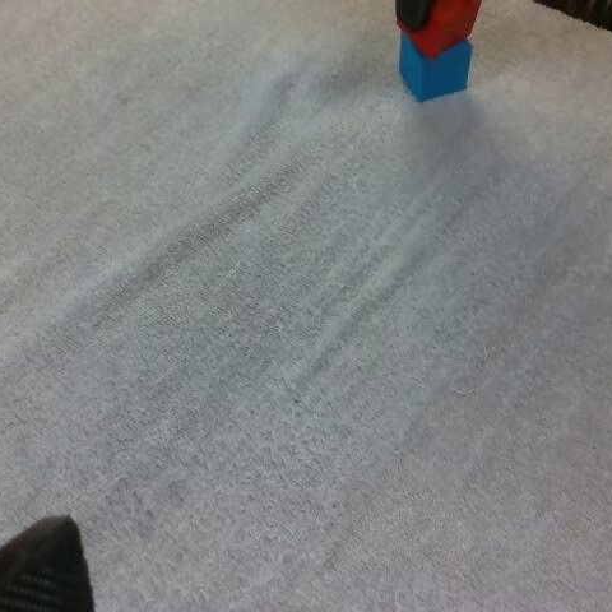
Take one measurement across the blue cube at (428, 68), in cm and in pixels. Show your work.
Actual span: about 5.0 cm
Edge pixels: (399, 65), (468, 73)
Apparent span = sqrt((468 - 399)^2 + (73 - 65)^2) = 69 px
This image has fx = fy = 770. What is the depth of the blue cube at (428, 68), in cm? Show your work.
Depth = focal length * actual span / apparent span = 770 * 5.0 / 69 = 55.8 cm
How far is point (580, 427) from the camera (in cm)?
41.7
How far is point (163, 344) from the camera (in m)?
0.446
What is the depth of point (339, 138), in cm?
53.8
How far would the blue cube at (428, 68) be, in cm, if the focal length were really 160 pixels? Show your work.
Depth = focal length * actual span / apparent span = 160 * 5.0 / 69 = 11.6 cm
